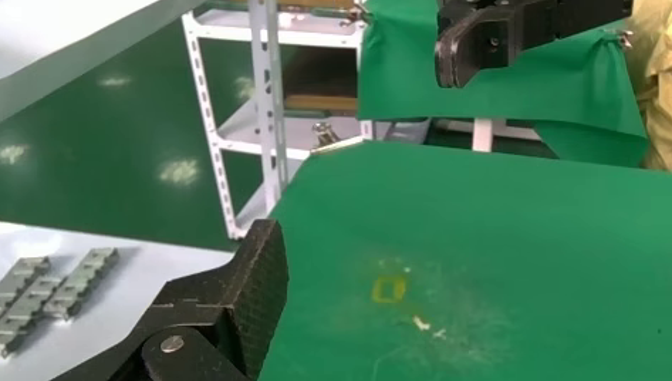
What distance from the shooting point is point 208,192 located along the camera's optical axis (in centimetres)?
243.2

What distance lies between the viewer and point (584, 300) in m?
0.56

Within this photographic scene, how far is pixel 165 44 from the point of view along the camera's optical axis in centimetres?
373.0

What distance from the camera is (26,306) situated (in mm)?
762

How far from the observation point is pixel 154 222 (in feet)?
7.55

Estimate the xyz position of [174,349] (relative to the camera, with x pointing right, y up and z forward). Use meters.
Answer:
(-0.027, -0.027, 0.110)

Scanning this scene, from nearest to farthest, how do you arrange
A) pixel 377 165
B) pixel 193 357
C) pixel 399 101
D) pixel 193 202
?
pixel 193 357, pixel 377 165, pixel 399 101, pixel 193 202

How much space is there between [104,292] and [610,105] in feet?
3.54

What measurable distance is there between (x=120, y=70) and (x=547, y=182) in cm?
306.9

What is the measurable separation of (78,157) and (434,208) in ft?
7.53

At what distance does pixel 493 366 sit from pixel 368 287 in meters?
0.15

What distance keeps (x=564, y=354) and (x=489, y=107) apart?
1.01 meters

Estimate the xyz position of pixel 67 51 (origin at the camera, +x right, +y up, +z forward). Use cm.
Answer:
(-15.2, 8.0, 38.5)

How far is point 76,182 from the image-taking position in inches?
99.78

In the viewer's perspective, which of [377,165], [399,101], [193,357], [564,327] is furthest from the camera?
[399,101]

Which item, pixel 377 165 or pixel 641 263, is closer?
pixel 641 263

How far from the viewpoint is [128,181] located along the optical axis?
2.53 metres

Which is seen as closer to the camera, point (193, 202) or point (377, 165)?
point (377, 165)

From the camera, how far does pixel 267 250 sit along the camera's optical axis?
5.70 inches

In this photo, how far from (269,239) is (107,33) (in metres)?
0.32

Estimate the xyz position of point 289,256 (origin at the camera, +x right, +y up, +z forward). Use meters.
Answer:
(-0.045, -0.068, 0.646)

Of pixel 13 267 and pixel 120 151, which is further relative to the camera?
pixel 120 151

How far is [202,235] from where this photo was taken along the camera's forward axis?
222.7 centimetres
